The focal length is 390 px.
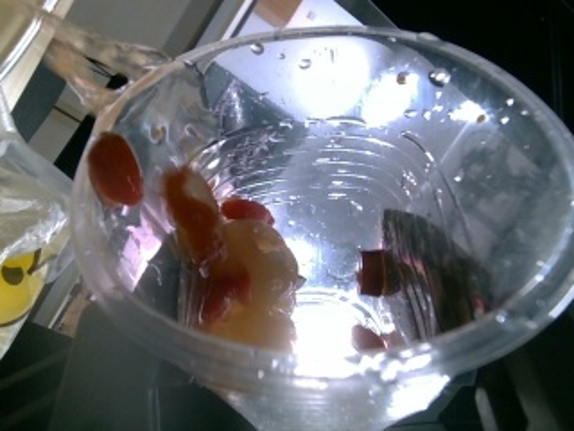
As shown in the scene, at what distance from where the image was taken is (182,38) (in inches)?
58.94

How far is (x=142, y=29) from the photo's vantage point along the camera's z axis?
4.853 ft

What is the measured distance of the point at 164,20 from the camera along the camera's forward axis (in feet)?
4.842

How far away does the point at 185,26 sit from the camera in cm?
148.5

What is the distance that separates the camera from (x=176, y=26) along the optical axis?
1.483m
